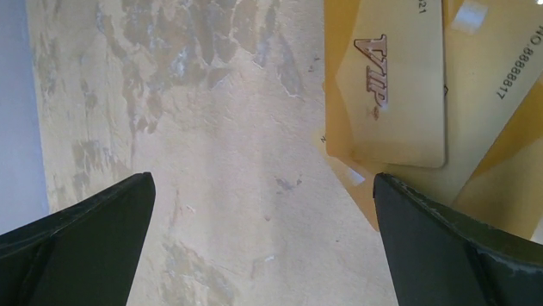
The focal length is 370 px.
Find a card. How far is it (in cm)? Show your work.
Pixel: (384, 37)
Endpoints: (325, 61), (443, 60)
Apparent span = √((443 − 325)² + (61 − 60)²) = 118 px
Real span ≈ 4.9 cm
Distance from the camera = focal length × real span ÷ apparent span = 370 × 4.9 ÷ 118 = 15.4 cm
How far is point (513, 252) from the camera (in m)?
0.07
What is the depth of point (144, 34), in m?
0.27
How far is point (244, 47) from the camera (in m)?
0.21
